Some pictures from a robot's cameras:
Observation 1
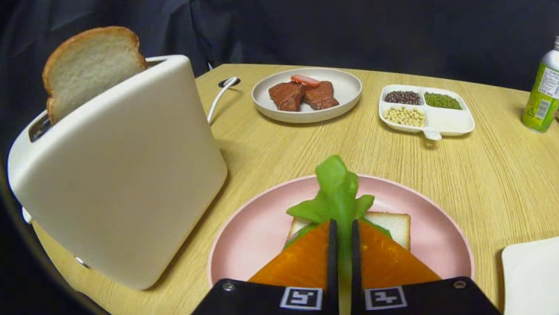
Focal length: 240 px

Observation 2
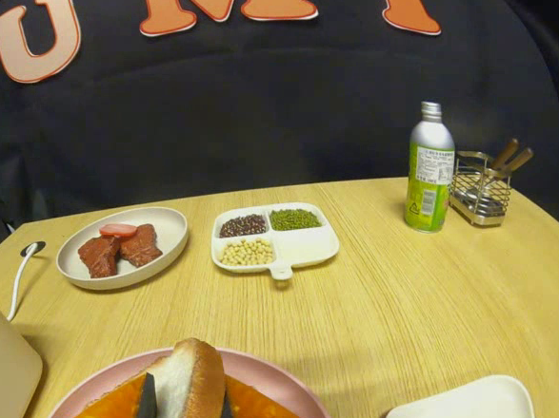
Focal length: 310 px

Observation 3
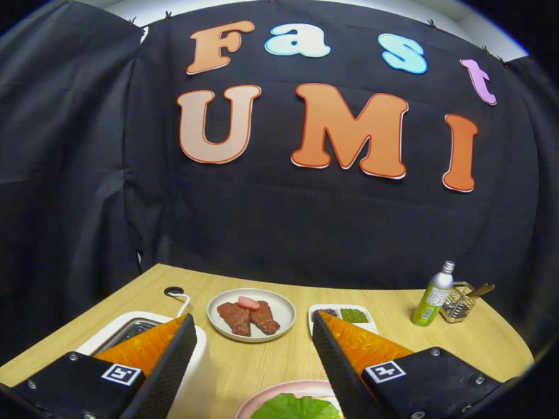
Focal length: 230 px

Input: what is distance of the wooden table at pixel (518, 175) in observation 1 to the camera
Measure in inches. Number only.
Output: 8.2
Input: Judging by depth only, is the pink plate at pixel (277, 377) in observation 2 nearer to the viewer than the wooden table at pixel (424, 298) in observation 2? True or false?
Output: true
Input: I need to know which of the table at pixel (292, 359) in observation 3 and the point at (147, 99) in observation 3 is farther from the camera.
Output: point at (147, 99) in observation 3
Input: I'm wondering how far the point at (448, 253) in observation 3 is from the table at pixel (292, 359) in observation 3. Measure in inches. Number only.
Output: 27.8
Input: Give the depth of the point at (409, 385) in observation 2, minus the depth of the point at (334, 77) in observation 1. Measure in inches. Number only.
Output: -11.2
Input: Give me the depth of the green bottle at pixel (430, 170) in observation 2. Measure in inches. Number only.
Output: 15.3
